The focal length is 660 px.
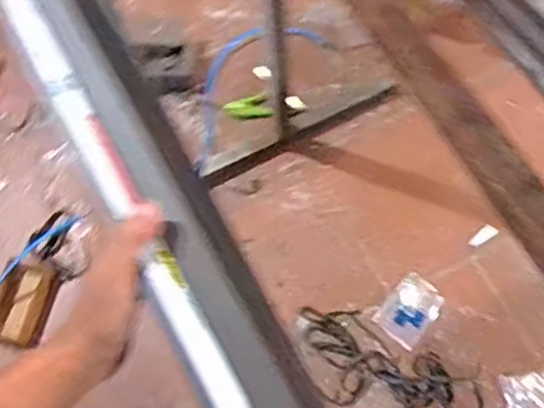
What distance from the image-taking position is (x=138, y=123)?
21.53 inches

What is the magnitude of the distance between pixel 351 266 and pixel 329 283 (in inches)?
2.53

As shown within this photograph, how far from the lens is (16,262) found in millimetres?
1483

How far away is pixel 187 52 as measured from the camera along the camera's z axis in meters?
1.706

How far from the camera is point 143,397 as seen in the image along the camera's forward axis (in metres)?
1.471

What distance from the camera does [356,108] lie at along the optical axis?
165.9cm

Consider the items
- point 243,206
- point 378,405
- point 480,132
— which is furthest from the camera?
point 243,206

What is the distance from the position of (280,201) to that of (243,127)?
0.750ft

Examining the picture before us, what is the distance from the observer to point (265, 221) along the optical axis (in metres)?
1.579

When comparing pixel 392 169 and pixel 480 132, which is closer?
pixel 480 132

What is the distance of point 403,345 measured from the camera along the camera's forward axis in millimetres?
1435

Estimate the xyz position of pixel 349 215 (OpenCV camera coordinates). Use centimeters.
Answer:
(18.5, 2.5, 159.6)

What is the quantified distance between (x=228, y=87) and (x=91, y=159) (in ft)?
4.030

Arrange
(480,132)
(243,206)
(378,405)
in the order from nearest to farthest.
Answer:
(480,132)
(378,405)
(243,206)

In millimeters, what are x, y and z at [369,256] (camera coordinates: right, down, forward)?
(226, 119, 1551)

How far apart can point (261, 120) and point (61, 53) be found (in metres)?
1.139

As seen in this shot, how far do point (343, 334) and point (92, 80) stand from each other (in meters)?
1.030

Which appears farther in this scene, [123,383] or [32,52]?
[123,383]

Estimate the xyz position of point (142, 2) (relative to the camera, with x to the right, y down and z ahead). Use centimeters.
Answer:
(-36.6, -56.9, 182.8)

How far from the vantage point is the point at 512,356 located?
4.610 ft

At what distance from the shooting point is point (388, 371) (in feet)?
4.659

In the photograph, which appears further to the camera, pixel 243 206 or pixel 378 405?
pixel 243 206

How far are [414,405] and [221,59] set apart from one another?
37.92 inches
